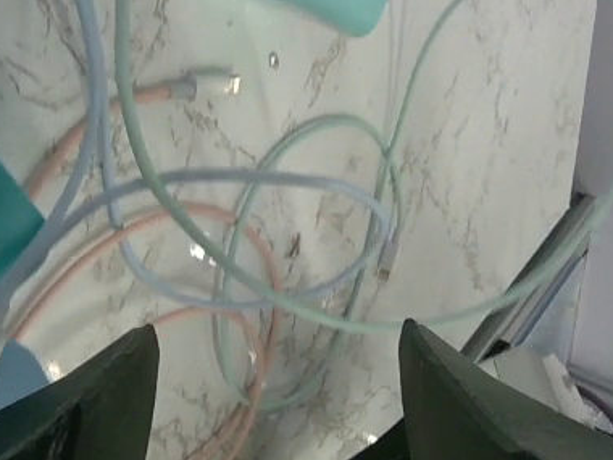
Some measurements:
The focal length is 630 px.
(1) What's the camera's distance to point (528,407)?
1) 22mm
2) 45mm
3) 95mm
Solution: 3
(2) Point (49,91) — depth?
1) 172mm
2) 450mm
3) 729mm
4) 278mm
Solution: 1
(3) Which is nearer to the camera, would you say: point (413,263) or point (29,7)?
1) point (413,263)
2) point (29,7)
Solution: 2
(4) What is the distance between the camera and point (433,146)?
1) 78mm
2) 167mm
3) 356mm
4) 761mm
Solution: 3
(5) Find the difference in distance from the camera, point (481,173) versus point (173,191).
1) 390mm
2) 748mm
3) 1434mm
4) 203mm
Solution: 4
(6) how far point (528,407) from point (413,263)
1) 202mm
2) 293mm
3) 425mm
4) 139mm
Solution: 2
